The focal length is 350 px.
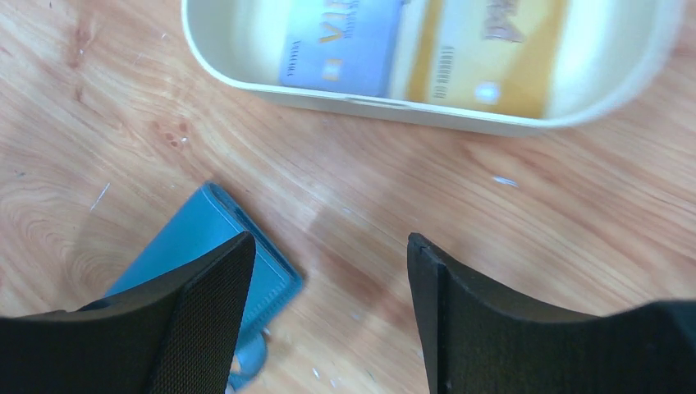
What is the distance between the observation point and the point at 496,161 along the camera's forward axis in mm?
172

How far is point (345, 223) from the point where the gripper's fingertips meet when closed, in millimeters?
40

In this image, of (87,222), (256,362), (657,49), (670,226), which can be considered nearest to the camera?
(657,49)

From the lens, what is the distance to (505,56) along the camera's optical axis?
0.535 ft

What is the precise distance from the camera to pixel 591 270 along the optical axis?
16.5 cm

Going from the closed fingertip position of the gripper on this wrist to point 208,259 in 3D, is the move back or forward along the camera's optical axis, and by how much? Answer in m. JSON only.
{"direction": "back", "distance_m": 0.041}

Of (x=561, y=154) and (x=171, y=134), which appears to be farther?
(x=171, y=134)

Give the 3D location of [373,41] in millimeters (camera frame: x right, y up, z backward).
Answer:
(14, 76, -174)

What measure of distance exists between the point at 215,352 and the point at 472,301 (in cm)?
7.5

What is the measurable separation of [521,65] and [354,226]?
4.38 inches

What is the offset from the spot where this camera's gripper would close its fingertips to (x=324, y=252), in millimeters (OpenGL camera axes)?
(-5, -12, -42)

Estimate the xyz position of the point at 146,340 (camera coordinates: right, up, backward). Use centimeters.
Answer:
(-3.8, -2.8, -6.7)

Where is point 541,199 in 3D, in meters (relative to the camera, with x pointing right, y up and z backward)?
(0.094, -0.002, -0.169)

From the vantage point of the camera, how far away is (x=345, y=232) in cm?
18.9

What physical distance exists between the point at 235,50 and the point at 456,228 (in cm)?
14.8

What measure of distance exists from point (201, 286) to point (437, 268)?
0.07 metres

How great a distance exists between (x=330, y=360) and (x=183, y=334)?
0.418 ft

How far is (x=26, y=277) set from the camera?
9.17 inches

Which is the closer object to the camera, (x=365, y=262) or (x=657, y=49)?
(x=657, y=49)

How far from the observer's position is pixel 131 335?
6.3 centimetres

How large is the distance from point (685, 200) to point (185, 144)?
0.830 ft

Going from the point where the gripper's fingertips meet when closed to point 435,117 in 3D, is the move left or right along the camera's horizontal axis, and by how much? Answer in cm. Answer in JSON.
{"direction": "right", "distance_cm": 4.4}

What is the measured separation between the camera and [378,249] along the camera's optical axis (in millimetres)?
185

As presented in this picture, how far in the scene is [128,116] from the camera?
0.21m

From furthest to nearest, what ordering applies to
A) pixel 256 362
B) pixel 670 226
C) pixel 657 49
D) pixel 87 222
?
pixel 87 222 > pixel 256 362 > pixel 670 226 > pixel 657 49

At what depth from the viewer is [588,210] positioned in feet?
0.54

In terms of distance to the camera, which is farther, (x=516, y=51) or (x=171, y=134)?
(x=171, y=134)
